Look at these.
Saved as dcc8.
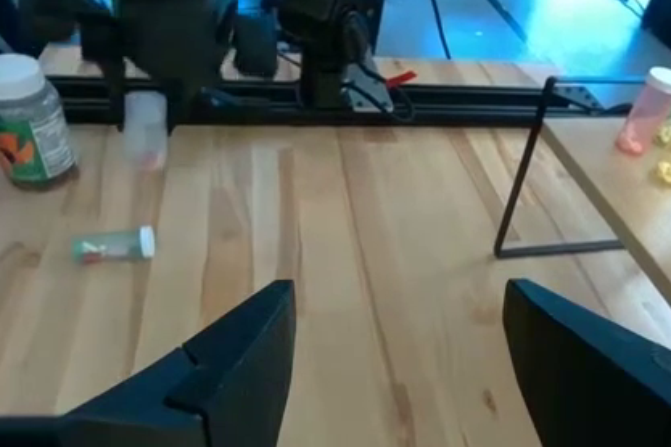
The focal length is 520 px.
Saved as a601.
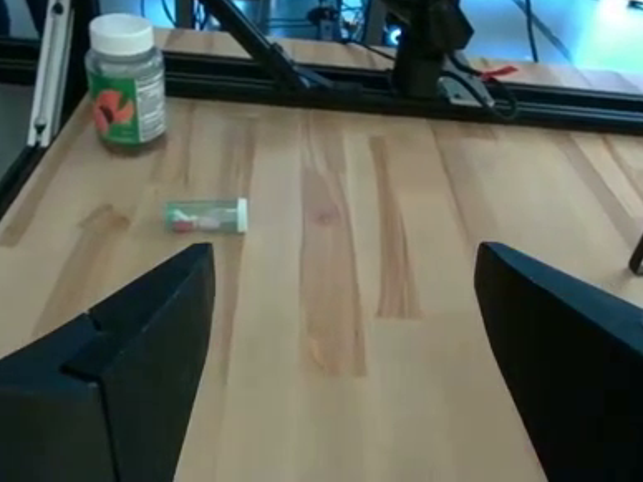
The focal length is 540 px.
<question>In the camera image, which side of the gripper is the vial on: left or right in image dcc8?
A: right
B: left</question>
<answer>B: left</answer>
